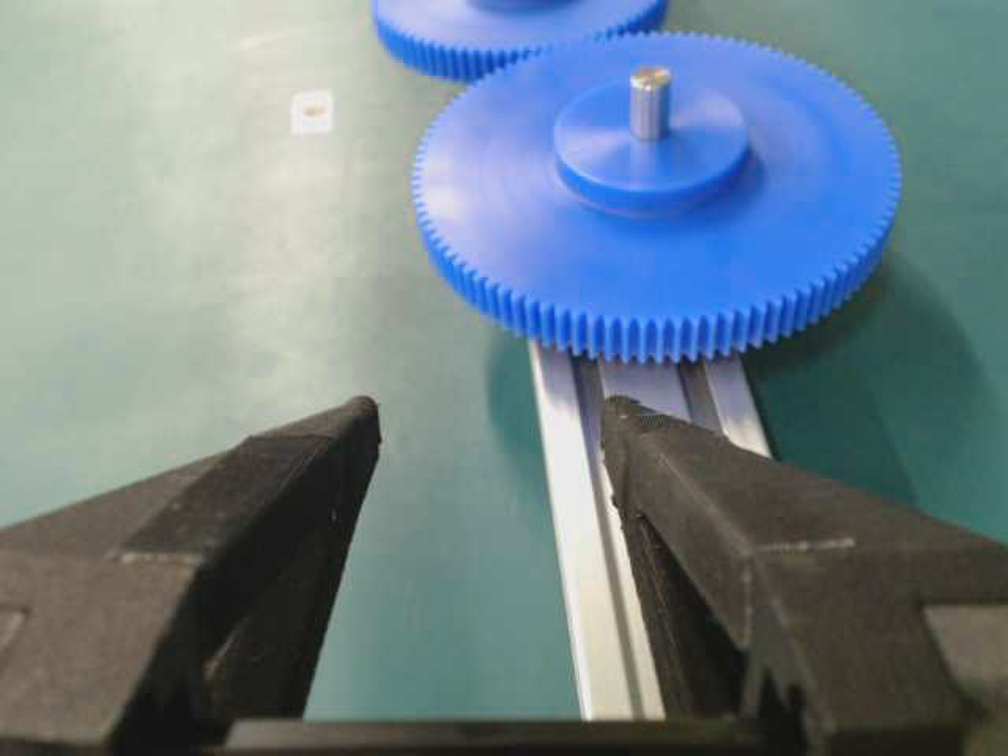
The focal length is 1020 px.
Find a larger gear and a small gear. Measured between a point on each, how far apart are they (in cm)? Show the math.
Larger gear: pixel (709, 240), depth ≈ 29.8 cm
Small gear: pixel (457, 40), depth ≈ 38.6 cm
Difference across the image ≈ 11.7 cm
Depth difference = 38.6 - 29.8 = 8.8 cm
Total distance = √(difference across the image² + depth difference²) = √(11.7² + 8.8²) = 14.6 cm
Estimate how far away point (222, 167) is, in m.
0.44
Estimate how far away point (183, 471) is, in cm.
11.1
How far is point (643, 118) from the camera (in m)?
0.31
